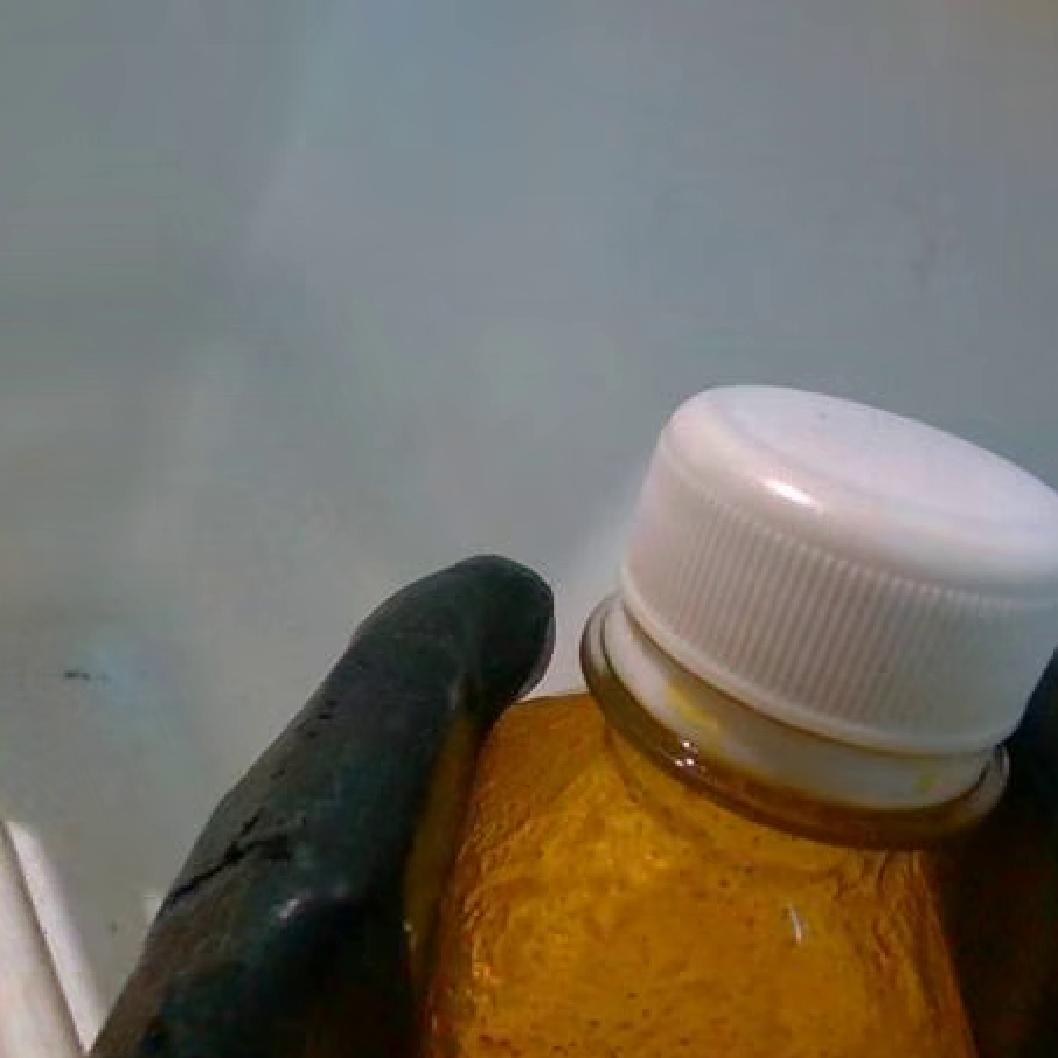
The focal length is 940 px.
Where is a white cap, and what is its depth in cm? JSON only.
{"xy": [862, 573], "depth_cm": 5.9}
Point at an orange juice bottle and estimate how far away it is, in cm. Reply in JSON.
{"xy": [690, 928], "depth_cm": 6.2}
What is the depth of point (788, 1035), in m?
0.06
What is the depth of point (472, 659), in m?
0.07
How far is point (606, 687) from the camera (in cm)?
6.9
